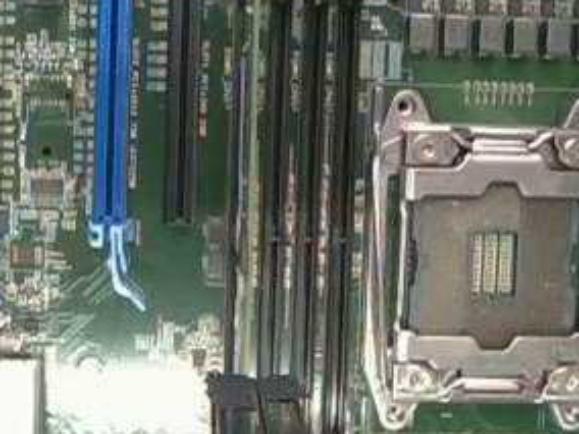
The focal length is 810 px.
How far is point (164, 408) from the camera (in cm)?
24.4
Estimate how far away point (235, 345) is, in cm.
24.3
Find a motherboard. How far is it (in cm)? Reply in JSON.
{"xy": [253, 72], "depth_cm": 23.9}
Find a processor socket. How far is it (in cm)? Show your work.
Pixel: (494, 300)
Edge pixels: (495, 399), (498, 126)
Apparent size = √((498 - 495)² + (399 - 126)²) = 273 px
Actual size ≈ 8.3 cm
Depth = focal length · actual size / apparent size = 810 · 8.3 / 273 = 24.6 cm
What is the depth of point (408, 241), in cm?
24.2
